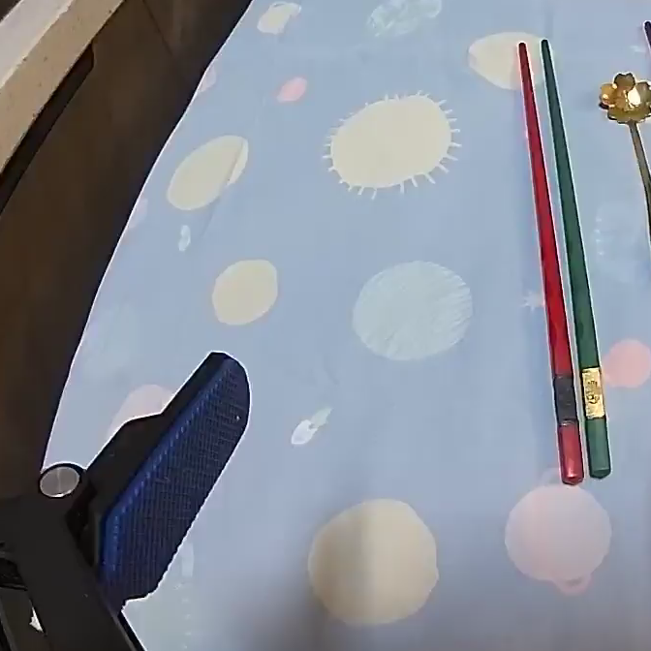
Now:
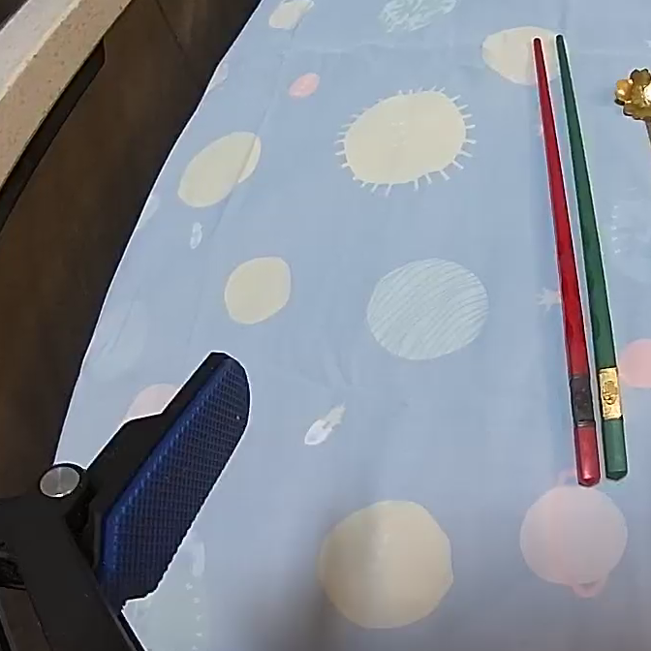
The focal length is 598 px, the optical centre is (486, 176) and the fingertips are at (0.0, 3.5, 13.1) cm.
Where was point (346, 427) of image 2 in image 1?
[332, 427]
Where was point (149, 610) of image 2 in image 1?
[143, 610]
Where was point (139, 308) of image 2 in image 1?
[128, 310]
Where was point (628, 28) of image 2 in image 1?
[613, 33]
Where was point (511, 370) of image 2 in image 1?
[495, 371]
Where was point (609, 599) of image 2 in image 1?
[594, 596]
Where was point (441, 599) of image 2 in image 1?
[428, 596]
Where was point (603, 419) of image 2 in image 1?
[586, 419]
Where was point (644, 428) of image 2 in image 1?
[628, 427]
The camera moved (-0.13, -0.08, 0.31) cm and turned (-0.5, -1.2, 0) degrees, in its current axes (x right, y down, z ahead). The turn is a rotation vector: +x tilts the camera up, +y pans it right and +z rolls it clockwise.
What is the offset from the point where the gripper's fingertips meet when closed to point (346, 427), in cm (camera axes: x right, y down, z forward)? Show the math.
Same point in image 1: (332, 427)
Lens distortion: too large to triangulate
Depth ~ 20.1 cm
Right of the camera ~ -5.1 cm
Down from the camera ~ 9.2 cm
From the fingertips = (right, down, depth) - fingertips = (-5.1, 9.2, 20.1) - (0.0, 3.5, 13.1) = (-5.1, 5.7, 7.0) cm
Would closing now pinch that exact spot? no
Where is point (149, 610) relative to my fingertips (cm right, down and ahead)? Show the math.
Same point in image 1: (143, 610)
Lens distortion: too large to triangulate
Depth ~ 15.2 cm
Right of the camera ~ -12.6 cm
Down from the camera ~ 16.3 cm
From the fingertips = (right, down, depth) - fingertips = (-12.6, 16.3, 15.2) - (0.0, 3.5, 13.1) = (-12.6, 12.8, 2.1) cm
Would closing now pinch that exact spot? no
